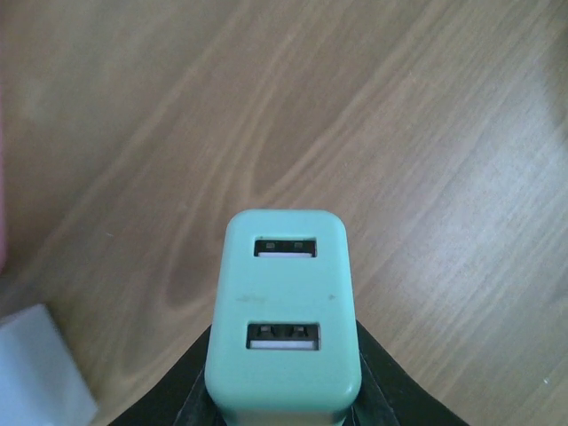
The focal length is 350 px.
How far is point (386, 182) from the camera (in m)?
0.147
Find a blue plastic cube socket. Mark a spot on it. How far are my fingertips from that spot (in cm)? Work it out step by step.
Where the fingertips would meet: at (285, 341), depth ≈ 9.5 cm
Blue plastic cube socket: at (259, 386), depth ≈ 5.5 cm
Forward = object depth - fingertip depth = 5.5 - 9.5 = -4.0 cm
Right of the fingertips ≈ -0.4 cm
Down from the fingertips ≈ -0.7 cm
Total distance = √(forward² + right² + down²) = √((-4.0)² + (-0.4)² + (-0.7)²) = 4.1 cm
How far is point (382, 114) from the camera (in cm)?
14.3
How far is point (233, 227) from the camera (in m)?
0.074
